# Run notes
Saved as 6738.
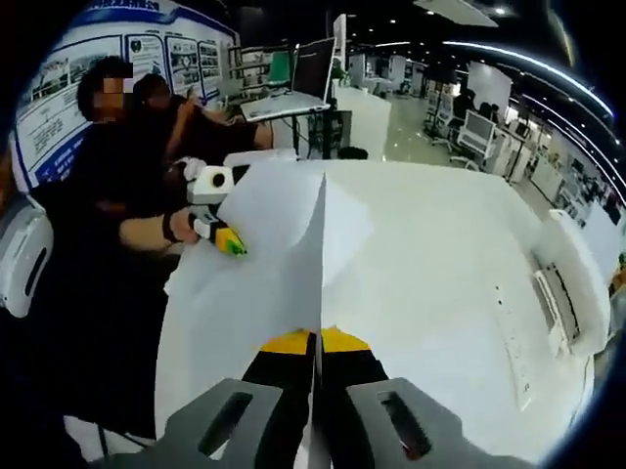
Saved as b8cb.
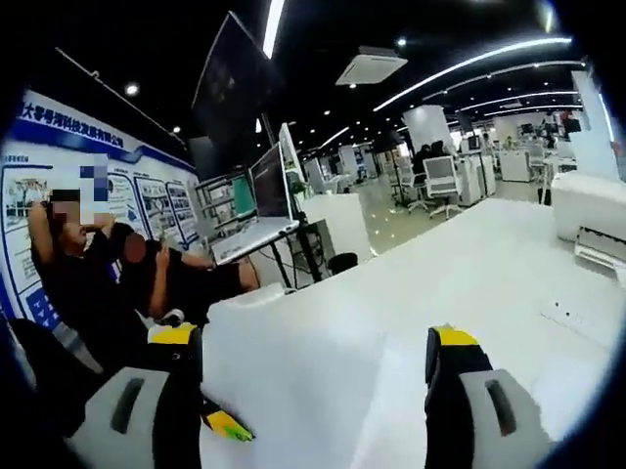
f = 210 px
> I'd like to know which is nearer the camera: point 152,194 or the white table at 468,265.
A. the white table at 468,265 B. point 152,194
A.
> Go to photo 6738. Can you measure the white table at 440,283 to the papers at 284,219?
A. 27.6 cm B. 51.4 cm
A.
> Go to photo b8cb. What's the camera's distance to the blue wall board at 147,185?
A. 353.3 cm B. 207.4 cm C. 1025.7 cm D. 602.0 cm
B.
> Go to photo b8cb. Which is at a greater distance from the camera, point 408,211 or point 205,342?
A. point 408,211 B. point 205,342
A.
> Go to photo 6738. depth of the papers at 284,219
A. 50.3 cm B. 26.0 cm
B.
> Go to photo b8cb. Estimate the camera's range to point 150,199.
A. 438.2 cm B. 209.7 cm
B.
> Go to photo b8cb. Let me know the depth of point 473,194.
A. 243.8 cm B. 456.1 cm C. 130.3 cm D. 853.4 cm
A.
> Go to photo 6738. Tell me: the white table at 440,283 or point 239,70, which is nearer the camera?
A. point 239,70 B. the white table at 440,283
B.
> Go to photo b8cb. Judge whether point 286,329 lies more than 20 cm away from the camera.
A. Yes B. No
A.
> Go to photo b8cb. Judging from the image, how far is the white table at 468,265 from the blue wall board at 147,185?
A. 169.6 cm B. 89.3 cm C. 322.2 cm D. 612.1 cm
C.
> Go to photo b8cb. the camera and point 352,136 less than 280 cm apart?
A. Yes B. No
B.
